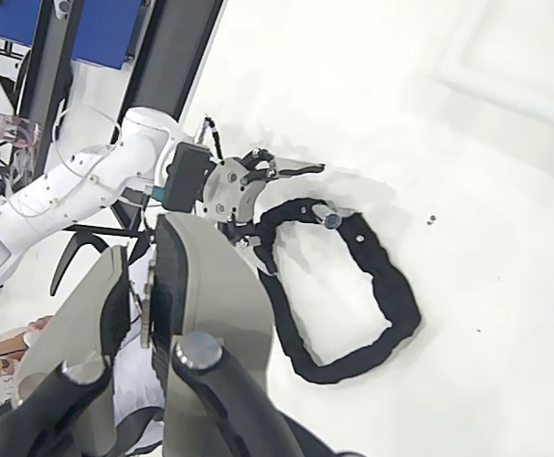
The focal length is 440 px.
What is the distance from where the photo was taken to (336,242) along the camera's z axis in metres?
0.53

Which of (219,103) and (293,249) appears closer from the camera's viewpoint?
(293,249)

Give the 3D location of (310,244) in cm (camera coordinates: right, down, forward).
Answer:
(3.6, 2.0, 55.7)

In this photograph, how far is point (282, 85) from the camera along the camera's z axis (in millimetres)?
618

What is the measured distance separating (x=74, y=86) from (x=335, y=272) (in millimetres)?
3465

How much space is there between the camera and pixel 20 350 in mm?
995

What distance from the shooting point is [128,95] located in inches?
57.22

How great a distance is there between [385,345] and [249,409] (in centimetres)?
39.9

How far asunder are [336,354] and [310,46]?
38.2 centimetres

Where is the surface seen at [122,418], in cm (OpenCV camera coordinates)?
(-31.9, 40.3, 85.6)

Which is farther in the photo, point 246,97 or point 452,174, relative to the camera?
point 246,97

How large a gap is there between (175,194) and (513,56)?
301 mm

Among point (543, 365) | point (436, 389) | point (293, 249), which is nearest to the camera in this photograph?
point (543, 365)

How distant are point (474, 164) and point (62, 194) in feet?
1.52

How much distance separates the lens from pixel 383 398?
46.8 cm

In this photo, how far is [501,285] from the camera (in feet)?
1.35

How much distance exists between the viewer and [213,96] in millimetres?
729

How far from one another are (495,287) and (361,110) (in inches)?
9.13

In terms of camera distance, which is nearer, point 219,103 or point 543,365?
point 543,365

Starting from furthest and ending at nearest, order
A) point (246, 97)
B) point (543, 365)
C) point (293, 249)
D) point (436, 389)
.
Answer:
point (246, 97)
point (293, 249)
point (436, 389)
point (543, 365)

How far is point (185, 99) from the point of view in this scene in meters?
1.23

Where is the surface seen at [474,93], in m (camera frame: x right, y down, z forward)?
(0.159, -0.111, 0.410)

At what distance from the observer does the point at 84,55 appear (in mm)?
2233
